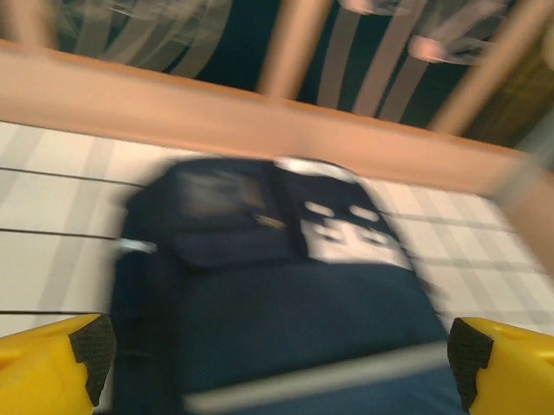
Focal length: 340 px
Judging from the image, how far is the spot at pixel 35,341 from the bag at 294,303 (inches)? 9.0 inches.
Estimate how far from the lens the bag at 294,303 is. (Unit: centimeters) 28.7 centimeters.
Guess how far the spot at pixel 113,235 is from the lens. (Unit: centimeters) 42.3 centimeters.
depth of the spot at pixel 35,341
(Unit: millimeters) 74 millimeters.
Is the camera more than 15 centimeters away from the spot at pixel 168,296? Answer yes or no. Yes.
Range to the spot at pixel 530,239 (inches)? 29.3 inches.
